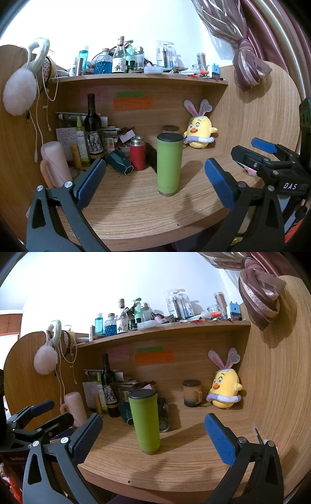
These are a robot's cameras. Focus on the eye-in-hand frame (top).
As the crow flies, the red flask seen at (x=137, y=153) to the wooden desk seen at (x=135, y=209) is 20.6 centimeters.
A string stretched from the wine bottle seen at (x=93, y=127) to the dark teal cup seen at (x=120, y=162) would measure 16.0 centimeters.
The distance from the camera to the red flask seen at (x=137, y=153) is 41.9 centimeters.
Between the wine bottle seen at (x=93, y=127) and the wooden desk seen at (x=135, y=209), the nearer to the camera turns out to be the wooden desk.
